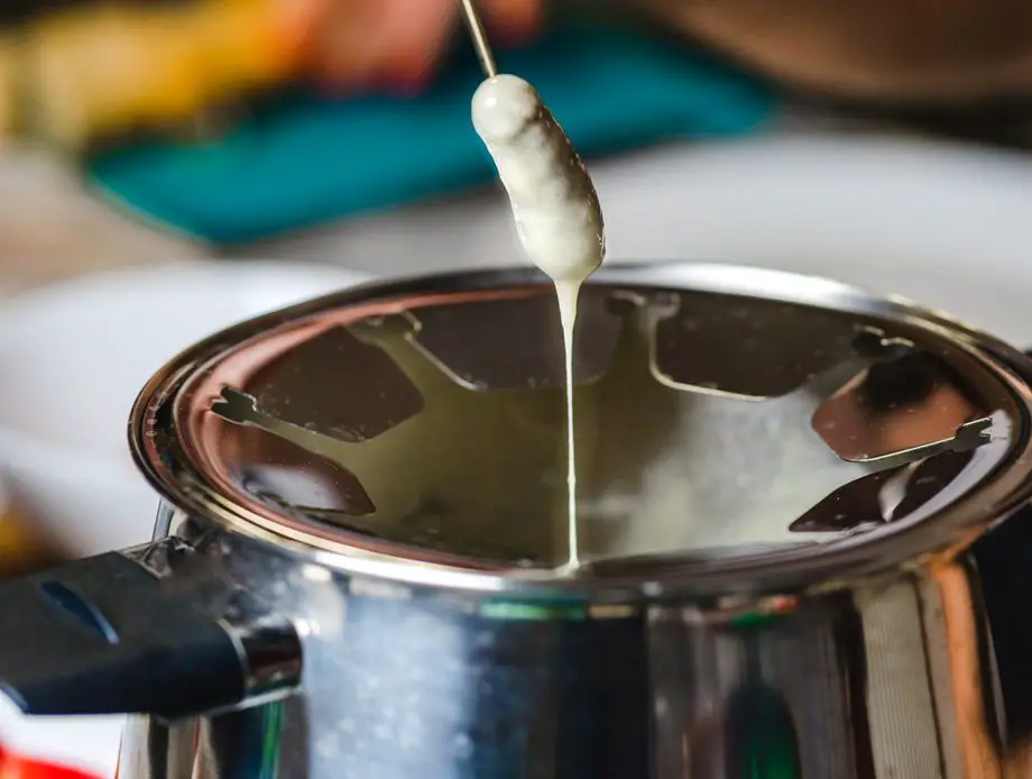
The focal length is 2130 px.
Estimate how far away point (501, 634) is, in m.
0.381
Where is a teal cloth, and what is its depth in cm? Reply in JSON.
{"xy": [424, 135], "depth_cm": 70.2}
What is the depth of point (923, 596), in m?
0.389
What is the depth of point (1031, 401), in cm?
41.9
